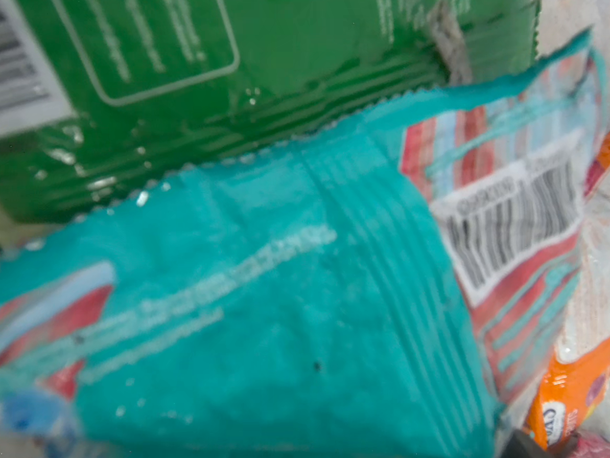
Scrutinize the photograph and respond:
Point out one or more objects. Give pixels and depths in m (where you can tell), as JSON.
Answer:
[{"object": "green packet", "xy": [184, 44], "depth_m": 0.057}, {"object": "teal packet", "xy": [266, 315]}]

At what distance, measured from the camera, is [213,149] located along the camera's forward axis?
6.4cm

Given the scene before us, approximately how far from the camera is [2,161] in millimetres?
57

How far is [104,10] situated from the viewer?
52 mm

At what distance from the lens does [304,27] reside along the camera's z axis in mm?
63

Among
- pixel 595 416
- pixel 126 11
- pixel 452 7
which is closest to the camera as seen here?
pixel 126 11

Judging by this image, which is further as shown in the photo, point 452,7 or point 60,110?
point 452,7

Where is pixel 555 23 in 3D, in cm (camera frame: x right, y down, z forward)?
(11.8, -9.0, 16.0)

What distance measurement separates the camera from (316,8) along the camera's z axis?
0.063 metres

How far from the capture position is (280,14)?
2.38 inches

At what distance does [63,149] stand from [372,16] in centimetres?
5.7

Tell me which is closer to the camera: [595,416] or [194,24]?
[194,24]

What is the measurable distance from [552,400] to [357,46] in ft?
0.486

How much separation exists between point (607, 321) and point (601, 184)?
0.048 meters

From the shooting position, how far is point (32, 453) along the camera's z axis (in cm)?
8.8

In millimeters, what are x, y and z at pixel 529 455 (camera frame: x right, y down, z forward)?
(52, 49, 74)

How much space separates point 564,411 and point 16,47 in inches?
7.65

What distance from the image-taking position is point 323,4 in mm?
63
